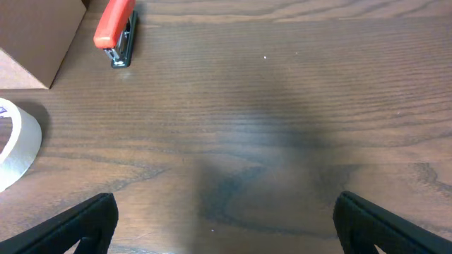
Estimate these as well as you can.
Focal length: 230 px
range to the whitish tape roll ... 19 cm
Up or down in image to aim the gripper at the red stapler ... up
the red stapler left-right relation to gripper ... left
